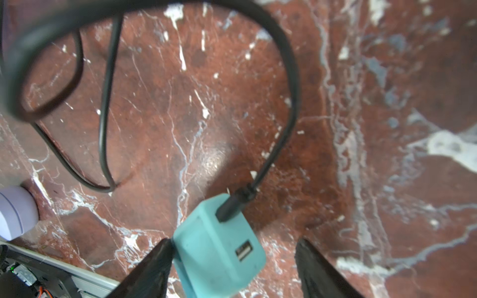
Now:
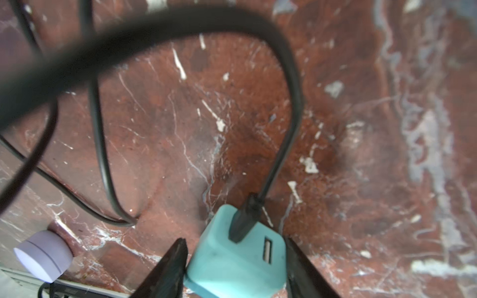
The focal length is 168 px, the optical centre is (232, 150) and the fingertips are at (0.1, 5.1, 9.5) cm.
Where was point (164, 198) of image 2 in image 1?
[145, 170]
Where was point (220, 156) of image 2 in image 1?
[201, 139]
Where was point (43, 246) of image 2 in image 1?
[12, 200]
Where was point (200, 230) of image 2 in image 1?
[171, 206]
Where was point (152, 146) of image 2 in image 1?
[146, 120]
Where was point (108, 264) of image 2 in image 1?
[73, 232]
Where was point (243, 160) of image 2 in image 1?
[218, 146]
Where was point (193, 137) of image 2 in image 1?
[181, 119]
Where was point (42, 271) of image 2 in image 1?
[5, 226]
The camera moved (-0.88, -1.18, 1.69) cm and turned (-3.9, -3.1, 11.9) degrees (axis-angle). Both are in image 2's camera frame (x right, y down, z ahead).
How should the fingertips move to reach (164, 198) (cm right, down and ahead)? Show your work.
In image 1: (145, 170)
Lens distortion: small
With the camera's turn undone = (145, 170) rotated by (3.9, 3.1, -11.9) degrees = (161, 174)
Parallax in y = 174 − 198 = -24 px
Pixels from centre = 174 − 150 = 24 px
Depth = (focal length × move down − pixels from centre × move ahead) ÷ parallax = (168 × (-1.18) − 24 × 1.69) ÷ (-24) = (-198.24 − 40.56) ÷ (-24) = -238.8 ÷ (-24) = 10.0 cm
Right of the camera ≈ -4.1 cm
Down from the camera ≈ 2.7 cm
Offset = (right, down, depth) − fingertips = (-4.1, 2.7, 10.0) − (0.1, 5.1, 9.5) = (-4.2, -2.4, 0.5) cm
Is that point where the fingertips would close? no
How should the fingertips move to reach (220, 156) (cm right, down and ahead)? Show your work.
In image 1: (201, 139)
Lens distortion: small, but non-square pixels can throw off triangulation
Depth by eye ≈ 8.1 cm
Right of the camera = (x − centre x) × depth ÷ focal length = (220 − 232) × 8.1 ÷ 168 = -0.6 cm
Down from the camera = (y − centre y) × depth ÷ focal length = (156 − 150) × 8.1 ÷ 168 = 0.3 cm
Offset = (right, down, depth) − fingertips = (-0.6, 0.3, 8.1) − (0.1, 5.1, 9.5) = (-0.7, -4.8, -1.4) cm
Is that point where the fingertips would close? no
